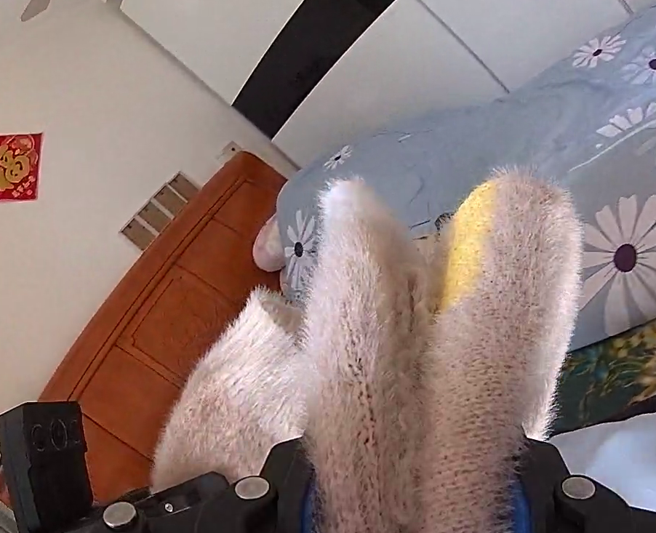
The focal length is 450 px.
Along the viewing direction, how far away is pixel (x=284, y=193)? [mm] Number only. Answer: 1555
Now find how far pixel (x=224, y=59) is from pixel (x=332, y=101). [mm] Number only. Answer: 620
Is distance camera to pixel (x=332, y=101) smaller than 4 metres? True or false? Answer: True.
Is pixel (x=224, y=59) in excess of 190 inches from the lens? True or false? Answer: False.
